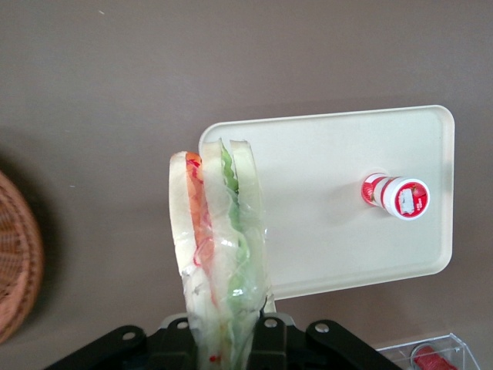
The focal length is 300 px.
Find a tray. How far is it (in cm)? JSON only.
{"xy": [331, 242], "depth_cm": 45.2}
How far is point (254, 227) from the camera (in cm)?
13.3
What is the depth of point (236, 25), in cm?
39.0
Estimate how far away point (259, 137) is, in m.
0.413
